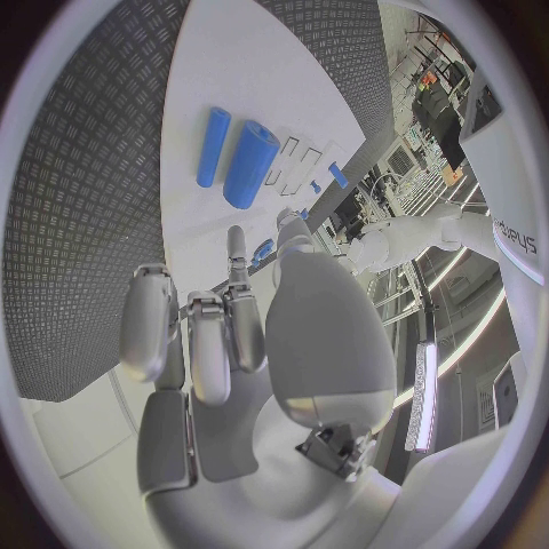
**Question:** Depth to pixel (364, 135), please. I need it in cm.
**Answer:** 24.7 centimetres from the camera.

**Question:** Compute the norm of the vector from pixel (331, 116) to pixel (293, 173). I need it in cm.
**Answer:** Straight line: 8.4 centimetres.

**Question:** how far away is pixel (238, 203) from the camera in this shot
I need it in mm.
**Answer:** About 139 millimetres.

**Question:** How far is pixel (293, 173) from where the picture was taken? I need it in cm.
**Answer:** Depth: 18.4 centimetres.

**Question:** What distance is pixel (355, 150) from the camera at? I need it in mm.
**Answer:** I'd estimate 277 millimetres.

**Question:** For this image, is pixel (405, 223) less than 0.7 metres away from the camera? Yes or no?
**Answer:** yes

